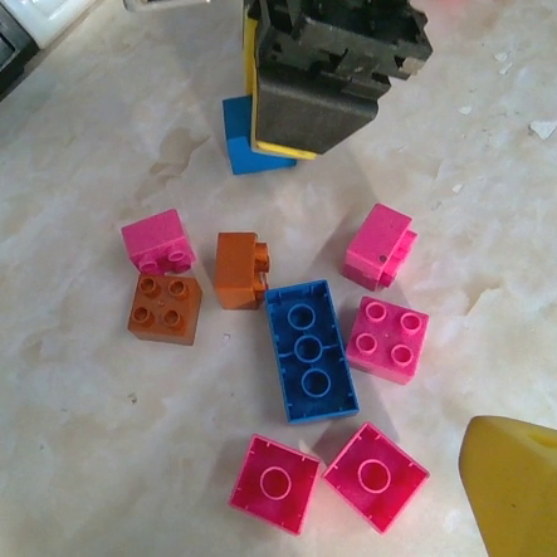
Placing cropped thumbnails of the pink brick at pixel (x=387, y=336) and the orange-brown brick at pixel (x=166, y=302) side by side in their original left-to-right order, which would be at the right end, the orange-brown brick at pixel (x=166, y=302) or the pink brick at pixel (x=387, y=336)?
the pink brick
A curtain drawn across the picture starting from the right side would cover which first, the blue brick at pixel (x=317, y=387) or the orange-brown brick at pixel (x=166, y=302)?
the blue brick
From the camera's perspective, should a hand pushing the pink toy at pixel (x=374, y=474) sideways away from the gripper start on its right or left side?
left
